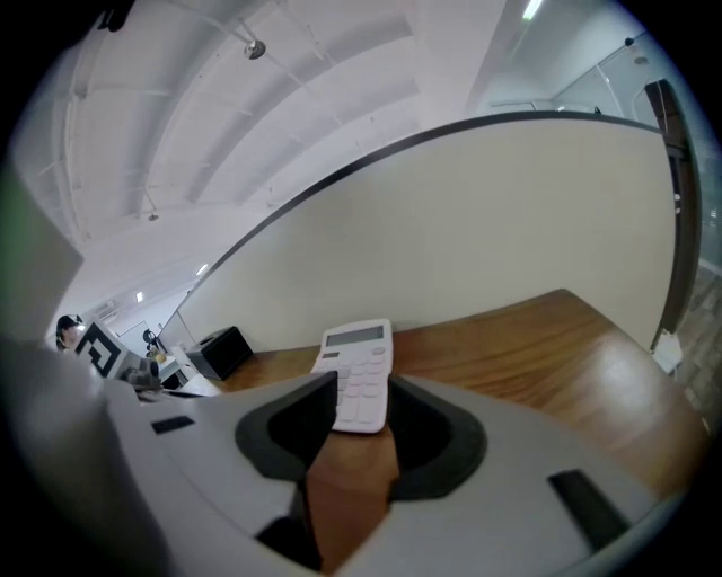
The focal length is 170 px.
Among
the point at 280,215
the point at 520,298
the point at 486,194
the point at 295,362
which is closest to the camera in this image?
the point at 486,194

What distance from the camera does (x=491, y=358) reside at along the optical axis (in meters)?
0.15

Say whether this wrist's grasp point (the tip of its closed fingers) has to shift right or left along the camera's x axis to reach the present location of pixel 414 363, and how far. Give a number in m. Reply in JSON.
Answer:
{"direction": "right", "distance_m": 0.073}

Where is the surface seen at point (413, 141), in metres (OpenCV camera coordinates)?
(0.065, -0.188, 0.173)

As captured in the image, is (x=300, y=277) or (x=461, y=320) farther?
(x=300, y=277)

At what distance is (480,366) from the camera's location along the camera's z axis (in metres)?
0.15

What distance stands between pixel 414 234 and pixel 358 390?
0.20m

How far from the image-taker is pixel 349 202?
0.22m

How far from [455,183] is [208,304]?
2.277 feet

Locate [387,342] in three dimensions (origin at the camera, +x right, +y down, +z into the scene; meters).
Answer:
(0.032, 0.069, 0.212)

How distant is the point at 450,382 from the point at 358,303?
0.573 feet

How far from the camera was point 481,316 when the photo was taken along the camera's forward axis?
0.22 m

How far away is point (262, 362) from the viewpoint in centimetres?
35.8

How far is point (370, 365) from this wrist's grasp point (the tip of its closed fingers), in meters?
0.10

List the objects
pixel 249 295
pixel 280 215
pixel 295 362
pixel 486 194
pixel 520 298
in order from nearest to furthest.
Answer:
pixel 486 194
pixel 520 298
pixel 280 215
pixel 295 362
pixel 249 295

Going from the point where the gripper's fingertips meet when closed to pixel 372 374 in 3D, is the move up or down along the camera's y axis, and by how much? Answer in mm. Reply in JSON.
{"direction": "down", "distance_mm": 45}

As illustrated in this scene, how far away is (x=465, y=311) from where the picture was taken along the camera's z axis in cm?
23.1

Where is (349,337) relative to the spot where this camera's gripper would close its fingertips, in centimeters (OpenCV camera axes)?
(-1.2, 2.0, 13.9)

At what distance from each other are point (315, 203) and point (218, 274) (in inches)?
13.62

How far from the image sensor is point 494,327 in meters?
0.19

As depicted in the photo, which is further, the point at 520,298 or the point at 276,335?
the point at 276,335

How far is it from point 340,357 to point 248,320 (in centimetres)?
30.9

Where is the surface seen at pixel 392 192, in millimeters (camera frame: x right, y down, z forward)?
(39, -126, 204)

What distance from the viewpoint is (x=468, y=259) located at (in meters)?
0.20

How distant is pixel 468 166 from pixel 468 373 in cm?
24.3

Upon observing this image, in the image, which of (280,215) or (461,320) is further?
(280,215)

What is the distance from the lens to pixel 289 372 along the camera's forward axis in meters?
0.28
